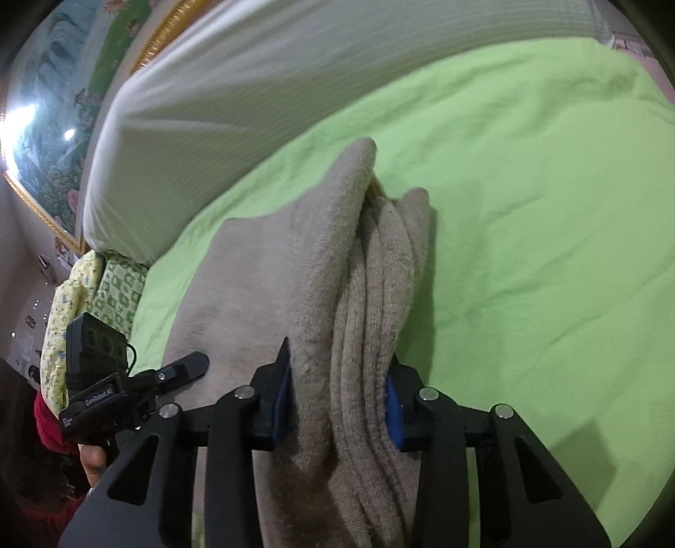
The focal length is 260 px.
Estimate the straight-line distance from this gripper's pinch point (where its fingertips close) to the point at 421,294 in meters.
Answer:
0.072

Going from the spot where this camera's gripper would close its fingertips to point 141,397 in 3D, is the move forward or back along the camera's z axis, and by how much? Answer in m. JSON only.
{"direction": "forward", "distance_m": 0.035}

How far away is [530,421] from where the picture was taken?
0.285 feet

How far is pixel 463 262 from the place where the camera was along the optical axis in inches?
6.20

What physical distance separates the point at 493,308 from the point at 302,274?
0.111 meters

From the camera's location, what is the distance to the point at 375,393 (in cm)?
9.0

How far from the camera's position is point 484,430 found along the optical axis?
61 mm

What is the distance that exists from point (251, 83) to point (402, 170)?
259mm

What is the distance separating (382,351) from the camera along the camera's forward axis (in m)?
0.096

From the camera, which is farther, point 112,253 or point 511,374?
point 112,253

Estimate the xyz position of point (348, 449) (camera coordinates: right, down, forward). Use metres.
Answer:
(0.005, 0.064, 0.081)

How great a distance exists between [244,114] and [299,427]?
0.402 metres

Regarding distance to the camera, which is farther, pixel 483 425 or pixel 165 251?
pixel 165 251

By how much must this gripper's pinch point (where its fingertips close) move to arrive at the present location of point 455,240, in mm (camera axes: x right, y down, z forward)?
(84, -63, 39)

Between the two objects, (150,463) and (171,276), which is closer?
(150,463)

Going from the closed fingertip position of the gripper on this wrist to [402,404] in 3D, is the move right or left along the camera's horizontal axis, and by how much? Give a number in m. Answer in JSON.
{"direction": "right", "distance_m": 0.021}

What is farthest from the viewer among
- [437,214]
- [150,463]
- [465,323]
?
[437,214]

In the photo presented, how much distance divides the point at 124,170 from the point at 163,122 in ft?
0.546

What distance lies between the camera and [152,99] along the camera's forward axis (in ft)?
0.908

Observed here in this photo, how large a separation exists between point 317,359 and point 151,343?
1.766ft

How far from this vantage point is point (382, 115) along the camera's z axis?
0.278m

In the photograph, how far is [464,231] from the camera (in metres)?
0.166

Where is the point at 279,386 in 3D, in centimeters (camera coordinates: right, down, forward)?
(-1.9, 3.8, 8.3)

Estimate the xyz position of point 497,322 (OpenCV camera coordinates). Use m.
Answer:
(0.093, 0.026, 0.126)

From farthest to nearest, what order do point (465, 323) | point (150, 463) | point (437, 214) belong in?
point (437, 214) → point (465, 323) → point (150, 463)

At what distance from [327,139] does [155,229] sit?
48.0 cm

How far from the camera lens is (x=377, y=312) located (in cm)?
10.3
